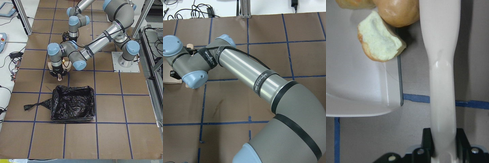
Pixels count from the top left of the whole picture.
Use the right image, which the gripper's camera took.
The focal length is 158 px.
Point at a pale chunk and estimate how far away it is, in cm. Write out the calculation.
Position in the image: (380, 39)
Opposite edges: (360, 21), (393, 57)
Span in the image = √((393 − 360)² + (57 − 21)²) = 49 px
Real span ≈ 5.8 cm
Depth = focal length × real span ÷ span in the image = 158 × 5.8 ÷ 49 = 18.7 cm
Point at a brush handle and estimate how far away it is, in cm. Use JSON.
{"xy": [441, 67], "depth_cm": 14.0}
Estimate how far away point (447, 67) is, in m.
0.140
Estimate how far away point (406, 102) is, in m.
0.223
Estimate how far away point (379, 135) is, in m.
0.234
